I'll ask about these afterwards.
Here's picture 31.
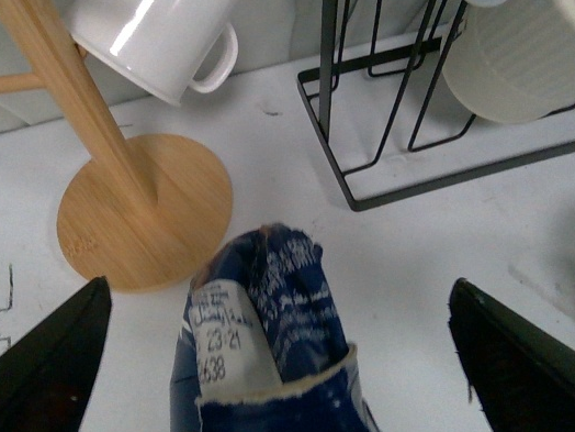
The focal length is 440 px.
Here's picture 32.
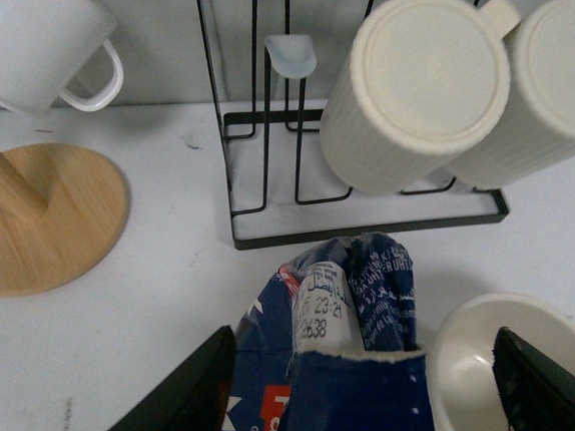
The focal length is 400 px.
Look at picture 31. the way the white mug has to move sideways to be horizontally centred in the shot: right.
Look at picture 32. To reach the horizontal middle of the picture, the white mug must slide left.
